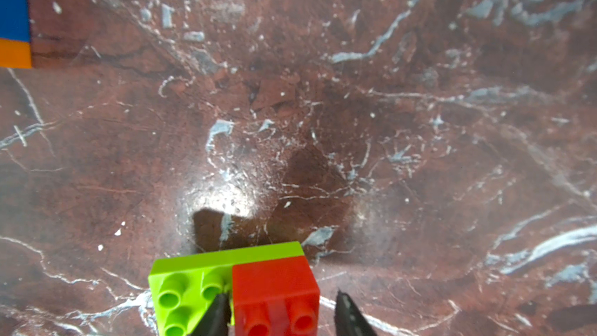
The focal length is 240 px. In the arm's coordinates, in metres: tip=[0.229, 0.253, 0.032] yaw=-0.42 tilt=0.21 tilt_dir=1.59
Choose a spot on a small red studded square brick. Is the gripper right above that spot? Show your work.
Small red studded square brick: at (274, 277)
Going straight down, the gripper lands at: (282, 305)
Offset right in the picture ~ -0.003 m
Offset up in the picture ~ 0.012 m
Picture right, in the arm's axes = (cos(yaw), sin(yaw)) = (cos(-0.42), sin(-0.42)) = (0.913, -0.408)
Picture up, in the arm's axes = (-sin(yaw), cos(yaw)) = (0.408, 0.913)
Move = offset right * picture right + offset up * picture up = -0.003 * (0.913, -0.408) + 0.012 * (0.408, 0.913) = (0.002, 0.012) m
Target = tip + move = (0.229, 0.253) + (0.002, 0.012) = (0.231, 0.265) m
Distance to move = sqrt(0.002**2 + 0.012**2) = 0.012 m
Lined up (within 0.02 m)? 0.012 < 0.02, so yes
